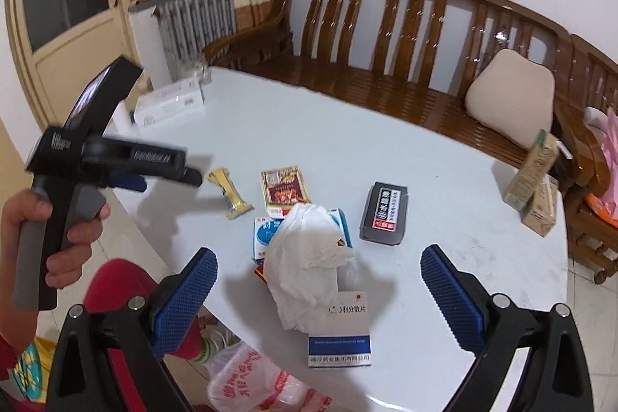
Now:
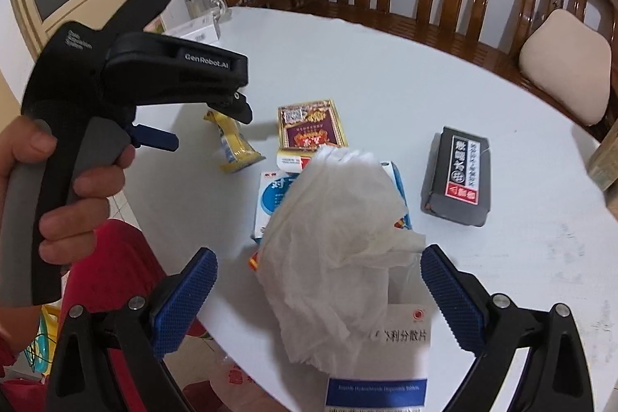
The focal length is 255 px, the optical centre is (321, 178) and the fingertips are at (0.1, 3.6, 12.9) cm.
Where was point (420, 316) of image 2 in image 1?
[359, 298]
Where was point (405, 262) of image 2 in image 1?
[344, 263]
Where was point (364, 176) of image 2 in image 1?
[318, 219]
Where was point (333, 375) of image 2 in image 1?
[311, 334]
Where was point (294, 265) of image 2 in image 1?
[285, 265]
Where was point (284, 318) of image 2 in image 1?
[279, 300]
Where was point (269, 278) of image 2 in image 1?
[270, 275]
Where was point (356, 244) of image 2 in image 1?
[317, 255]
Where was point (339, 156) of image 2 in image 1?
[304, 208]
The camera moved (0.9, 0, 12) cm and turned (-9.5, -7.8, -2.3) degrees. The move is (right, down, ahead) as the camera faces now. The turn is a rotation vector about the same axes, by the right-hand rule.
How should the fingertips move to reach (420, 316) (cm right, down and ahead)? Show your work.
Same point in image 1: (359, 298)
Lens distortion: too large to triangulate
Depth by eye ≈ 13.2 cm
Right of the camera ≈ 6.1 cm
Down from the camera ≈ 8.5 cm
Offset = (right, down, depth) − fingertips = (6.1, 8.5, 13.2) − (0.1, 3.6, 12.9) = (6.0, 4.9, 0.3) cm
If I closed now, would that point be between the fingertips? no
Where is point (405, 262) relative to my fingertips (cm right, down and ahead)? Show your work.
Same point in image 1: (344, 263)
Lens distortion: small
Corrected for the turn = (344, 263) rotated by (9.5, 7.8, 2.3) degrees = (375, 221)
Disparity in y = 221 − 262 = -41 px
Pixels from centre = 221 − 178 = 43 px
Depth = (focal length × move down − pixels from centre × move ahead) ÷ disparity = (255 × 0 − 43 × 12) ÷ (-41) = (0 − 516) ÷ (-41) = -516 ÷ (-41) = 12.6 cm
Right of the camera ≈ 4.5 cm
Down from the camera ≈ 4.5 cm
Offset = (right, down, depth) − fingertips = (4.5, 4.5, 12.6) − (0.1, 3.6, 12.9) = (4.4, 0.9, -0.3) cm
If I closed now, would that point be between the fingertips? maybe
